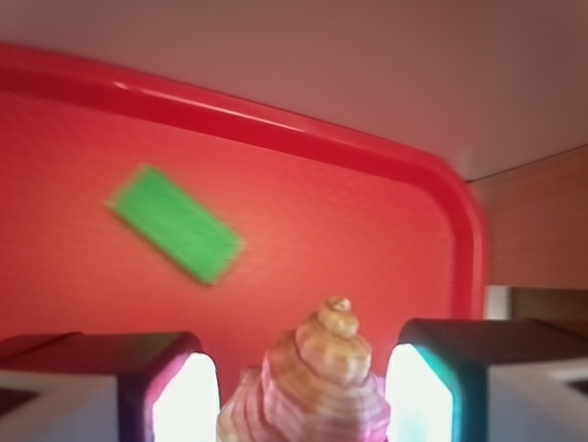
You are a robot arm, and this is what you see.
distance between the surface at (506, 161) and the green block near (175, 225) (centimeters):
20.7
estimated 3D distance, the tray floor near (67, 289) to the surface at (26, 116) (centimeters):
8.8
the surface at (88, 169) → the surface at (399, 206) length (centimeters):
18.5
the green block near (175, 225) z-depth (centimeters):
16.6
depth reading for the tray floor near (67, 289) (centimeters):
15.6
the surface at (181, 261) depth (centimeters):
16.5
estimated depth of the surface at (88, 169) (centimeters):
16.6
